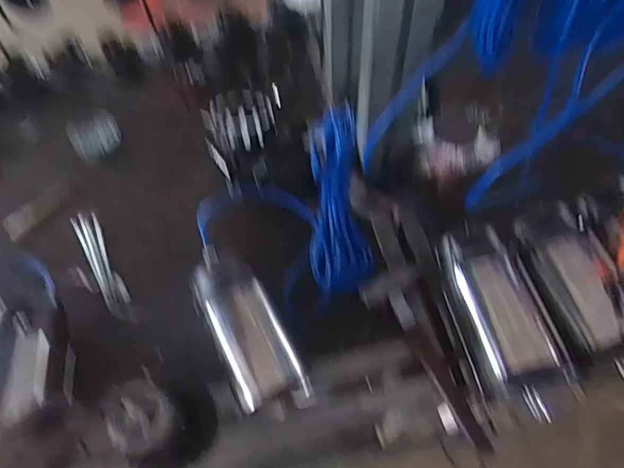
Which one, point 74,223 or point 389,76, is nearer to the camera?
point 389,76

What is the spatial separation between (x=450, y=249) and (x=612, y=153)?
34.7 cm

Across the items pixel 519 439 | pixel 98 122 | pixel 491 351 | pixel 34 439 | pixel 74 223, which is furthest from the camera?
pixel 519 439

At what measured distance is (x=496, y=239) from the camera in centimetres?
69.5

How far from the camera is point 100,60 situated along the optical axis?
1145 millimetres

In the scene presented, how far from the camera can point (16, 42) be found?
731 mm

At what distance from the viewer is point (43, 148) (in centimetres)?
95.5

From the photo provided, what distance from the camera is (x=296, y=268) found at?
2.540 feet

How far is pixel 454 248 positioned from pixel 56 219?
2.624 feet

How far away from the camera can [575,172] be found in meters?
0.754

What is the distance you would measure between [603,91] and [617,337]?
391 millimetres

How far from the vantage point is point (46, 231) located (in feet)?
2.851

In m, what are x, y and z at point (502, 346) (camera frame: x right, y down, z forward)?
(0.278, 0.163, 0.609)

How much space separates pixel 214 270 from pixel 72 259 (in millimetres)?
368

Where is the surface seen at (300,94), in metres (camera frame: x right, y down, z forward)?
(-0.029, -0.357, 1.069)

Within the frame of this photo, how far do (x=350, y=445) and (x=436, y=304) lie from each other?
76.3 centimetres

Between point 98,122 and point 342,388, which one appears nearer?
point 98,122

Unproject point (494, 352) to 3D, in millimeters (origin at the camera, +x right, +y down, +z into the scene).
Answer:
(267, 173, 612)

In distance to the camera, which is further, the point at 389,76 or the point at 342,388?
the point at 342,388

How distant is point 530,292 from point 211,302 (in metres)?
0.492

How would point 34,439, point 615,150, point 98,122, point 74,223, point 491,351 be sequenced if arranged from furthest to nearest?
1. point 98,122
2. point 74,223
3. point 615,150
4. point 491,351
5. point 34,439

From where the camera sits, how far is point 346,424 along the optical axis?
4.264 feet

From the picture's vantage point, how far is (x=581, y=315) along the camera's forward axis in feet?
2.087
